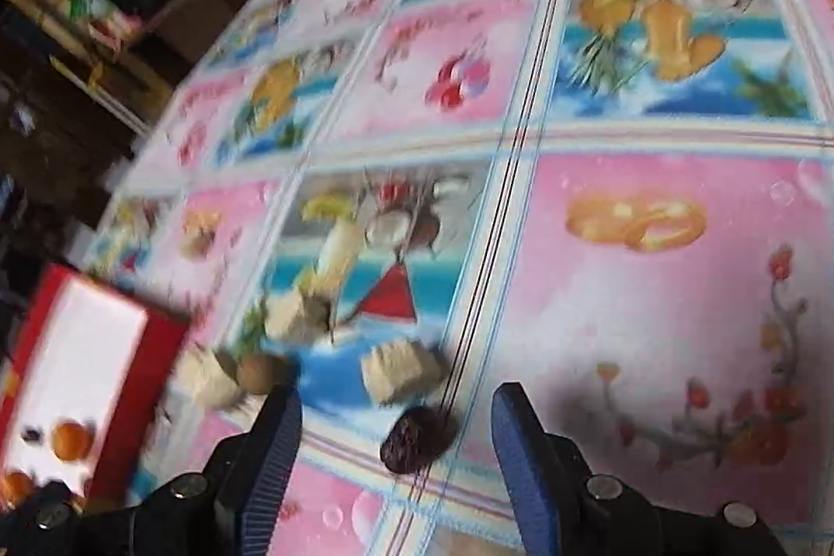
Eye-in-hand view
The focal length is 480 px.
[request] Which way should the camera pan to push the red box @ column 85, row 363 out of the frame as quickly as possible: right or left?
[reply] right
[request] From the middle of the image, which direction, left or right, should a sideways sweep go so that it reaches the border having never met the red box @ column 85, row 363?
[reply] right
